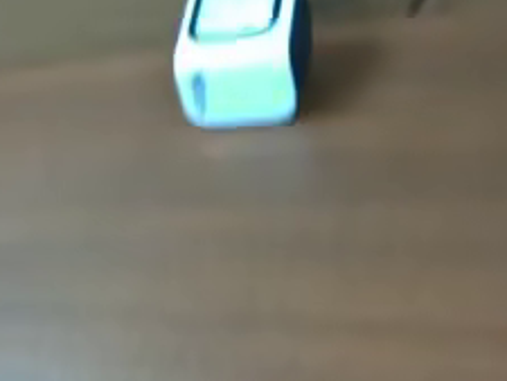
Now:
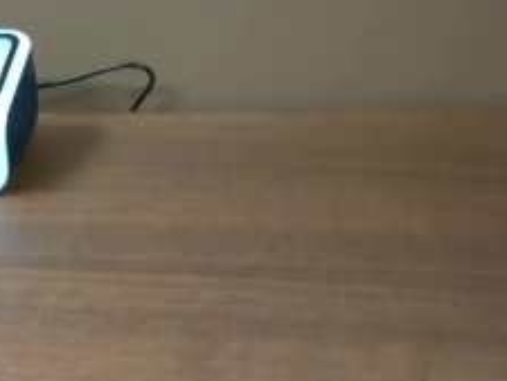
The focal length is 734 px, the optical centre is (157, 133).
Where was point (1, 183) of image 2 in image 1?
[289, 114]
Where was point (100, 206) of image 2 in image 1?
[395, 129]
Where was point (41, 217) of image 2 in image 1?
[335, 147]
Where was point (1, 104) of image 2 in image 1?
[278, 35]
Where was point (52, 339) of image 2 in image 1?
[373, 278]
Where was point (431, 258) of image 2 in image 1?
out of view
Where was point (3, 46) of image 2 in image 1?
out of view
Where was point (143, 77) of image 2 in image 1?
out of view
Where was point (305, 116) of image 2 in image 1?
out of view
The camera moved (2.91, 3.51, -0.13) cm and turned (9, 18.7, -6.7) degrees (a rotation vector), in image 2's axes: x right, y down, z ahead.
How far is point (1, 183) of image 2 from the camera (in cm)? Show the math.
Same point in image 1: (289, 114)
Lens distortion: small
Corrected for the turn = (289, 114) rotated by (-9, -18.7, 6.7) degrees = (42, 232)
Disparity in y = 232 - 183 = 49 px
Pixels from centre = 232 - 133 = 99 px
Depth = (focal length × move down - pixels from centre × move ahead) / disparity = (734 × 3.51 - 99 × (-0.13)) / 49 = (2576.34 - (-12.87)) / 49 = 2589.21 / 49 = 52.8 cm
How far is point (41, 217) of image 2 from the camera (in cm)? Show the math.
Same point in image 1: (335, 147)
Lens distortion: small
Corrected for the turn = (335, 147) rotated by (-9, -18.7, 6.7) degrees = (83, 269)
Disparity in y = 269 - 217 = 52 px
Pixels from centre = 269 - 133 = 136 px
Depth = (focal length × move down - pixels from centre × move ahead) / disparity = (734 × 3.51 - 136 × (-0.13)) / 52 = (2576.34 - (-17.68)) / 52 = 2594.02 / 52 = 49.9 cm
